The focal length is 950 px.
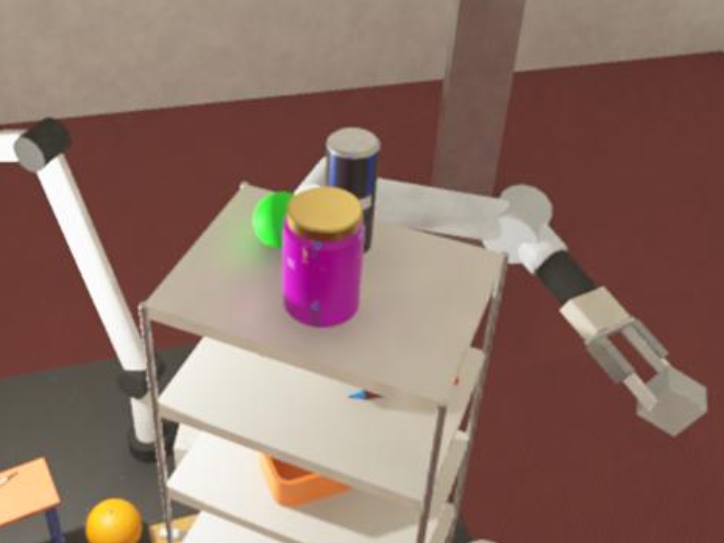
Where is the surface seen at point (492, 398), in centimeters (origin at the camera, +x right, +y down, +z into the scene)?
(38.3, 37.6, 286.2)

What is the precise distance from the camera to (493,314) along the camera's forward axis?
3.536 ft

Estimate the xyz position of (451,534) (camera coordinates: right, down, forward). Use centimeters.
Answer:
(12.3, 36.5, 134.7)

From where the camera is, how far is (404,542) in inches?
42.95

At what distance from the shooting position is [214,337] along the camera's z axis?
3.025ft

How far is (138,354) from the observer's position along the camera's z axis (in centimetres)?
140.5

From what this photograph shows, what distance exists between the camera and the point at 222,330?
2.992ft

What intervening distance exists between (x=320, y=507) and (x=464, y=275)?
33.5 cm

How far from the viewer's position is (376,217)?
125.8 cm

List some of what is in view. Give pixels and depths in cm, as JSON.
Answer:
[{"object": "block", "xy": [674, 401], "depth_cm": 121.3}]

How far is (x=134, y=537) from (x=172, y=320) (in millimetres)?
577

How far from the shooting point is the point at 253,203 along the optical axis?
3.513 feet

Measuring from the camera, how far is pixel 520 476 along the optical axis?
8.699 ft

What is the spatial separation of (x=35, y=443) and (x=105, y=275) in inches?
15.51

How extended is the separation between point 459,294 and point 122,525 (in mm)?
682
